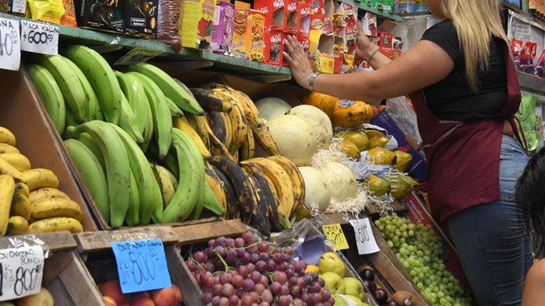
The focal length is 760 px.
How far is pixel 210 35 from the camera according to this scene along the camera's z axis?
3249 mm

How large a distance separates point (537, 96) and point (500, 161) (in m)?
2.57

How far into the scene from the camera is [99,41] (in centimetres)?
281

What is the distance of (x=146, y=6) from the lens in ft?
9.63

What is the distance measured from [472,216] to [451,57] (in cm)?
70

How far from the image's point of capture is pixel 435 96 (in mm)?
3382

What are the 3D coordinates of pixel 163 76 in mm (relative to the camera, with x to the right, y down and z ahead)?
(-433, -306, 3038)

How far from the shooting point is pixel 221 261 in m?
2.49

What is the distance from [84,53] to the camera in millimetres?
2749

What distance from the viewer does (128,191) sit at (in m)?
2.45

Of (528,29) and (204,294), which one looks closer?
(204,294)

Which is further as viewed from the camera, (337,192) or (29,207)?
(337,192)

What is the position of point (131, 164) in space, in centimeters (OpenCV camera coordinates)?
(-47, 4, 255)

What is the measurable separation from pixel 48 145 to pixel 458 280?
7.53 feet

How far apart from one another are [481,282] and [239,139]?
1.25 m

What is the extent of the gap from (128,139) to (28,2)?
0.57 metres

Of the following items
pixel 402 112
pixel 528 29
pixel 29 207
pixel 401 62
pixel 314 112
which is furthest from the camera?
pixel 528 29

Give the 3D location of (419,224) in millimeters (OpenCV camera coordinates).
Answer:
(770, 378, 3978)

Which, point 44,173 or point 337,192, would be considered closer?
point 44,173

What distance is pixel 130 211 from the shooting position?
2511 millimetres

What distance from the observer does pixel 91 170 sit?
2.50 meters

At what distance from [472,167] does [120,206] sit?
161 centimetres

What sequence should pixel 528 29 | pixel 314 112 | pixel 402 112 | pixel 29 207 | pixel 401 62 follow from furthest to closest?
pixel 528 29 → pixel 402 112 → pixel 314 112 → pixel 401 62 → pixel 29 207
